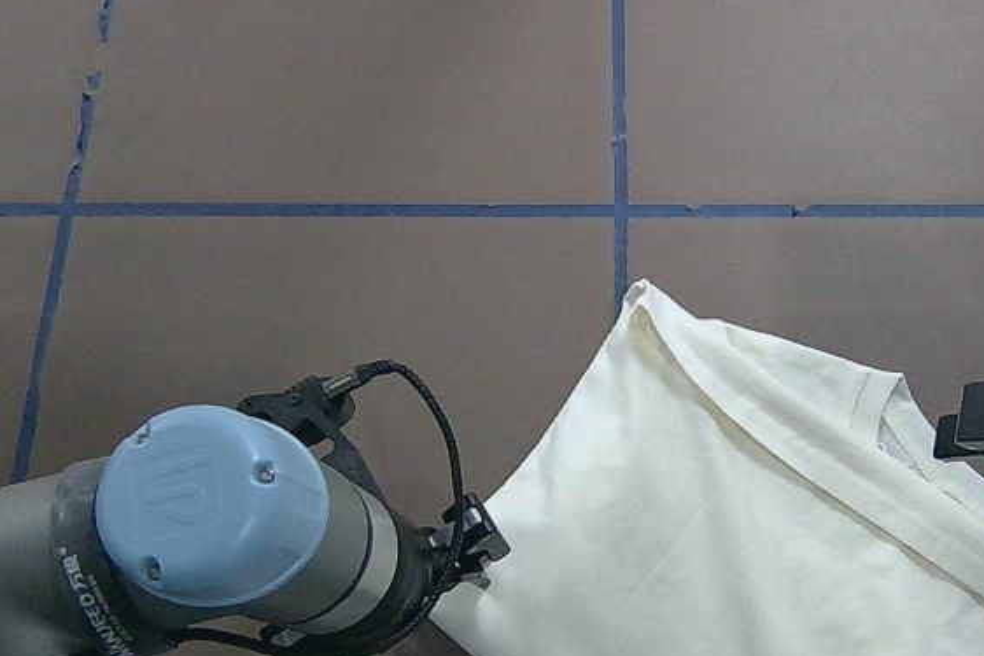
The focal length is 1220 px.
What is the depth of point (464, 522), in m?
0.68
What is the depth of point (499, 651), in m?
0.76
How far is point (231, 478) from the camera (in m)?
0.46
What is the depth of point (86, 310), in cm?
86.3
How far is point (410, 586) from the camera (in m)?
0.62
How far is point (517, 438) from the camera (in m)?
0.84
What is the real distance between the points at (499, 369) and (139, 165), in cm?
31.6
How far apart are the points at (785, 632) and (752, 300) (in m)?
0.24
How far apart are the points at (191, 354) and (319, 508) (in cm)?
40.7
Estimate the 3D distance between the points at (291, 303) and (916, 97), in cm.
49.0
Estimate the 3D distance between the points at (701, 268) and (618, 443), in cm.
15.9
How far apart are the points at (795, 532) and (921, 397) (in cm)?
13.3
